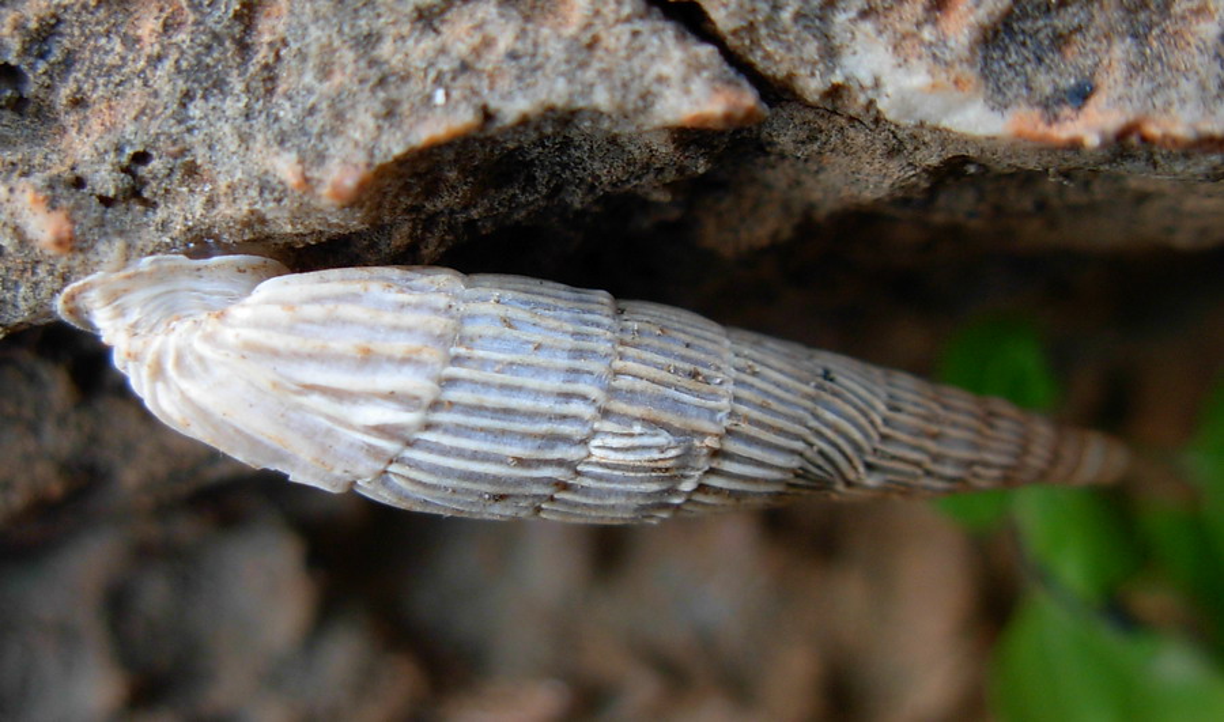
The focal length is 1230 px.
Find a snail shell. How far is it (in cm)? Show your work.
Location: (540, 394)
Opposite edges: (59, 305), (1119, 468)
Span in the image = sqrt((1119 - 59)^2 + (468 - 305)^2) = 1072 px
True span ≈ 1.7 cm
Depth = focal length * true span / span in the image = 1230 * 1.7 / 1072 = 2.0 cm
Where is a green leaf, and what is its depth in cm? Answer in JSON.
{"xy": [1076, 539], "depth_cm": 3.0}
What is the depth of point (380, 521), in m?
0.03
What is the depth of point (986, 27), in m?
0.02
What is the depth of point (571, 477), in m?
0.02
